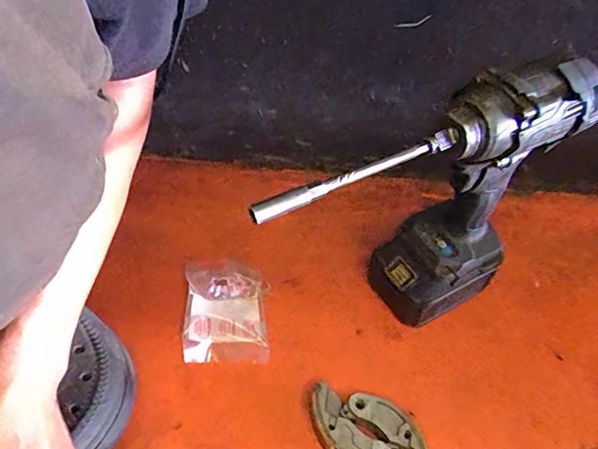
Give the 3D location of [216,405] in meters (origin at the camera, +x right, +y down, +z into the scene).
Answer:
(-0.073, 0.160, 0.422)

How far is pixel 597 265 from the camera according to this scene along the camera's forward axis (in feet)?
1.82

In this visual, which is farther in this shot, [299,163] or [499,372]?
[299,163]

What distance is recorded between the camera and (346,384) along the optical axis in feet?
1.47

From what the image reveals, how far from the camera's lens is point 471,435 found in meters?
0.42

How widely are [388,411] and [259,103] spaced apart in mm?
351

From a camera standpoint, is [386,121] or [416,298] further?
[386,121]

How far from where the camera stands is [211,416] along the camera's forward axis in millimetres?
414

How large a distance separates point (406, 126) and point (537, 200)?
25.0cm

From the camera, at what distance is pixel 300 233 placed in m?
0.56

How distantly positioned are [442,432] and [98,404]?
0.948ft

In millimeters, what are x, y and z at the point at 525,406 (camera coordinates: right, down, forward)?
(208, 167, 439)

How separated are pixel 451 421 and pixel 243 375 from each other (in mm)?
191

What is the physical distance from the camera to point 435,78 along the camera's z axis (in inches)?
19.46

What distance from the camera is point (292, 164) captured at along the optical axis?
62.0cm

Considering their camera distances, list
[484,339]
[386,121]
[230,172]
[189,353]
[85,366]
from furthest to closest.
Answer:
[230,172], [386,121], [484,339], [189,353], [85,366]

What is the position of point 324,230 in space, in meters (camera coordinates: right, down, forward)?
(0.030, 0.007, 0.571)

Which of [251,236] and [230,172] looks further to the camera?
[230,172]

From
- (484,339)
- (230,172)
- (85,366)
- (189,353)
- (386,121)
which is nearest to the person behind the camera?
(85,366)

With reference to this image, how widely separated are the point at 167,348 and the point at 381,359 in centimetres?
20.7

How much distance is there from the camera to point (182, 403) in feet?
1.38

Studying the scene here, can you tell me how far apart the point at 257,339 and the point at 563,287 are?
343 mm

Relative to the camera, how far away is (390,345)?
47.6 cm
